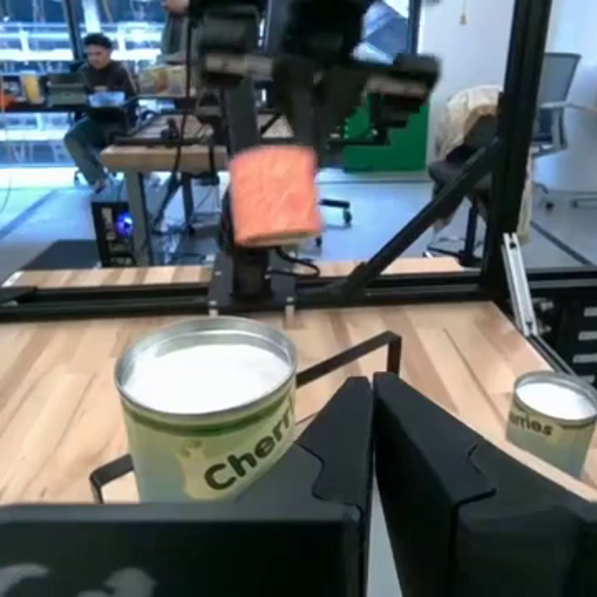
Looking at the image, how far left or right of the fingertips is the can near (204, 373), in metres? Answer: Left by 0.052 metres.
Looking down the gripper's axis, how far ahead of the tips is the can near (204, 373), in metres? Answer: 0.079 metres.
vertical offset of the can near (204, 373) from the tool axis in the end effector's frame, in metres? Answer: Down by 0.036 metres.
